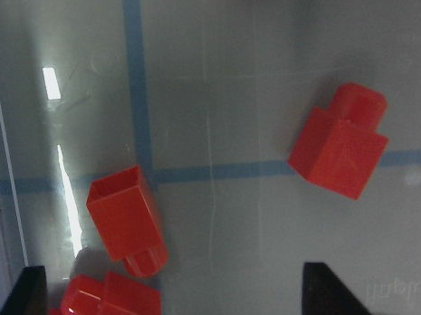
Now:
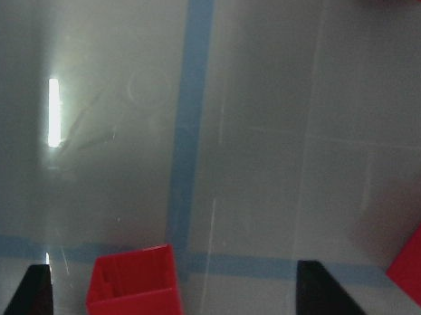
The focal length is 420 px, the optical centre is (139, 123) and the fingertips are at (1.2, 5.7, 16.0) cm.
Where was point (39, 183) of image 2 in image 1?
[45, 137]
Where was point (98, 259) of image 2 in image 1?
[93, 182]
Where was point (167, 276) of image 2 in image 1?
[136, 181]
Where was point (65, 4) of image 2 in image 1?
[40, 15]
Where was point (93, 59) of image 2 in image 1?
[65, 48]
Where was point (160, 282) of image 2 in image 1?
[131, 184]
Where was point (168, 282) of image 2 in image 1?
[135, 183]
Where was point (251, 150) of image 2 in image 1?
[182, 93]
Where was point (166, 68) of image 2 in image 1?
[115, 47]
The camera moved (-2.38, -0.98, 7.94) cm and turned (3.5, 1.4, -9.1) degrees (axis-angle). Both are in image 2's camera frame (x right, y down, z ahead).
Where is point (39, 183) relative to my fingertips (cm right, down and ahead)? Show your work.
Match in image 1: (45, 137)
Lens distortion: small
With the camera's turn undone = (45, 137) rotated by (-3.5, -1.4, 9.1) degrees = (31, 147)
Disparity in y = 147 - 183 = -36 px
Pixels from centre = 147 - 123 = 24 px
Depth = (focal length * move down - pixels from centre * move ahead) / disparity = (420 * (-0.98) - 24 * 7.94) / (-36) = (-411.6 - 190.56) / (-36) = -602.16 / (-36) = 16.7 cm
Right of the camera = (x - centre x) * depth / focal length = (39 - 139) * 16.7 / 420 = -4.0 cm
Down from the camera = (y - centre y) * depth / focal length = (183 - 123) * 16.7 / 420 = 2.4 cm
From the fingertips = (right, down, depth) - fingertips = (-4.0, 2.4, 16.7) - (1.2, 5.7, 16.0) = (-5.2, -3.3, 0.7) cm
Would the fingertips close on that exact spot? no
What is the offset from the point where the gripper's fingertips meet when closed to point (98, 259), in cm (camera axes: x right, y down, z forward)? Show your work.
Match in image 1: (93, 182)
Lens distortion: small
With the camera's turn undone = (93, 182) rotated by (-3.5, -1.4, 9.1) degrees = (71, 200)
Disparity in y = 200 - 259 = -59 px
Pixels from centre = 200 - 123 = 77 px
Depth = (focal length * move down - pixels from centre * move ahead) / disparity = (420 * (-0.98) - 77 * 7.94) / (-59) = (-411.6 - 611.38) / (-59) = -1022.98 / (-59) = 17.3 cm
Right of the camera = (x - centre x) * depth / focal length = (98 - 139) * 17.3 / 420 = -1.7 cm
Down from the camera = (y - centre y) * depth / focal length = (259 - 123) * 17.3 / 420 = 5.6 cm
From the fingertips = (right, down, depth) - fingertips = (-1.7, 5.6, 17.3) - (1.2, 5.7, 16.0) = (-2.9, -0.1, 1.3) cm
Would the fingertips close on that exact spot? maybe
